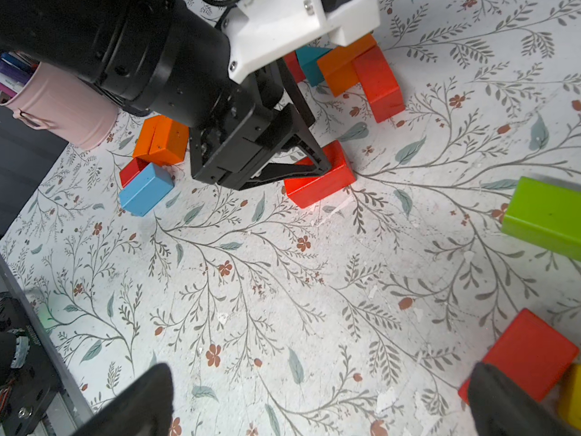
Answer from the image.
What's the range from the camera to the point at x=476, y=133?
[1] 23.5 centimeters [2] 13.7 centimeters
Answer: [1]
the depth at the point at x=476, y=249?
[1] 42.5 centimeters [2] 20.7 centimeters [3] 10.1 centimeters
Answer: [2]
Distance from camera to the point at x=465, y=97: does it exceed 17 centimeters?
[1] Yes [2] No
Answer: [1]
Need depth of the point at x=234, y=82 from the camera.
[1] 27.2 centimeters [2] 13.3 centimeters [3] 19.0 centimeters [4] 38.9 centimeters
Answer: [3]
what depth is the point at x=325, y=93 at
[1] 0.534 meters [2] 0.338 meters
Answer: [2]
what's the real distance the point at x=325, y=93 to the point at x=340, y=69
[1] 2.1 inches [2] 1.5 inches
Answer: [2]
